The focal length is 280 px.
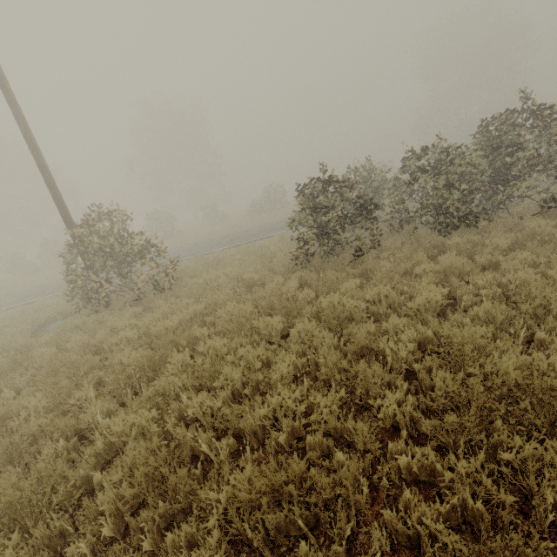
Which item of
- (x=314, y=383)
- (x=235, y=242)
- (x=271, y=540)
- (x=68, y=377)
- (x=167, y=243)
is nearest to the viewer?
(x=271, y=540)

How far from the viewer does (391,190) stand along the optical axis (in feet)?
32.6

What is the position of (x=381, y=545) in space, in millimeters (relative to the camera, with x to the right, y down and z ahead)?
(872, 2256, 2355)

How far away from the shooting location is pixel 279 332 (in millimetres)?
5629

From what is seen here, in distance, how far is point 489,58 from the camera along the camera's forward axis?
113ft

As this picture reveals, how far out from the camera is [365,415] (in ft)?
11.8

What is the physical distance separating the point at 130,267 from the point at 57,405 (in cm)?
651

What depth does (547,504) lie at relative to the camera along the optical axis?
220cm

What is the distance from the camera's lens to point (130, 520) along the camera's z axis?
2.74 meters

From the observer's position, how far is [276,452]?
11.2 ft

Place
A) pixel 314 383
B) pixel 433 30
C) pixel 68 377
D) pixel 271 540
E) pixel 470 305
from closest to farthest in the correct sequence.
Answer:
pixel 271 540, pixel 314 383, pixel 470 305, pixel 68 377, pixel 433 30

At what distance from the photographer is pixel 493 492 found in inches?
87.4

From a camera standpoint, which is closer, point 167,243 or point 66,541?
point 66,541

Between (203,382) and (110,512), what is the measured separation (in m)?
1.93

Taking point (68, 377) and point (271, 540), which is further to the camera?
point (68, 377)

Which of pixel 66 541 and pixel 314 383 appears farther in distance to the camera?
pixel 314 383

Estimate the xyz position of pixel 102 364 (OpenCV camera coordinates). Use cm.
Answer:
(-385, 187, 608)

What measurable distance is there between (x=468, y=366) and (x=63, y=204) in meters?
11.1

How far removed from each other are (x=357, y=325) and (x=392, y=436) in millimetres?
2268

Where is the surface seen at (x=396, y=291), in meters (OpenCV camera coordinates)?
(2.41, 0.26, 5.68)

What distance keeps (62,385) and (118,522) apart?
10.1 feet

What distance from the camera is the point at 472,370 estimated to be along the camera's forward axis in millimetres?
3389

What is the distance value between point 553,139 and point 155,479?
41.5 feet
